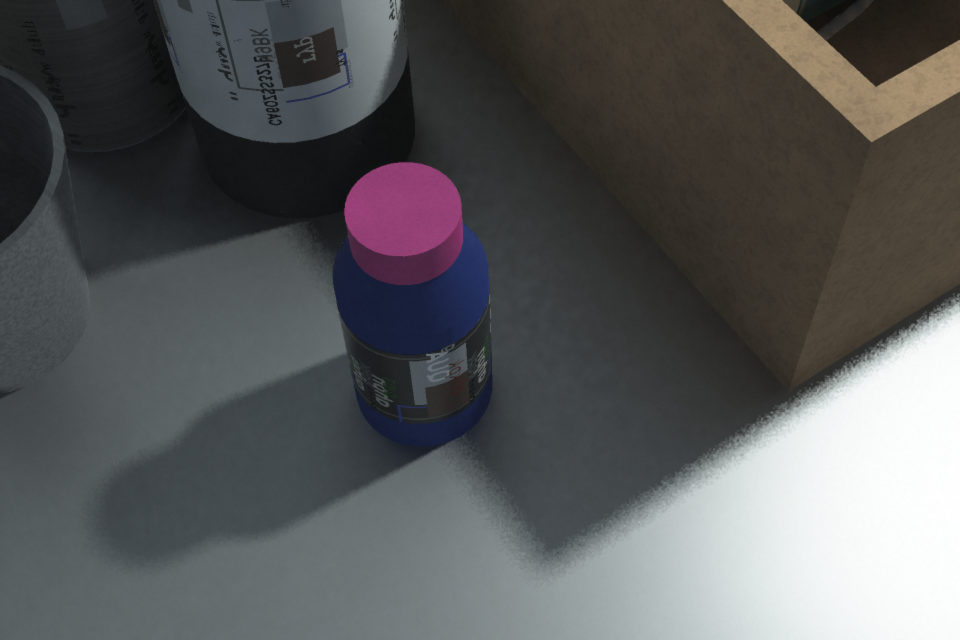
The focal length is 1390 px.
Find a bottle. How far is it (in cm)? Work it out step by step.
Location: (414, 306)
Edge pixels: (339, 313), (489, 295)
Apparent span = sqrt((489 - 339)**2 + (313 - 295)**2) = 151 px
Real span ~ 4.1 cm
Depth = focal length * real span / apparent span = 1390 * 4.1 / 151 = 37.7 cm
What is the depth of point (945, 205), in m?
0.387
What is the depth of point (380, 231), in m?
0.351
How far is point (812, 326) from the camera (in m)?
0.398
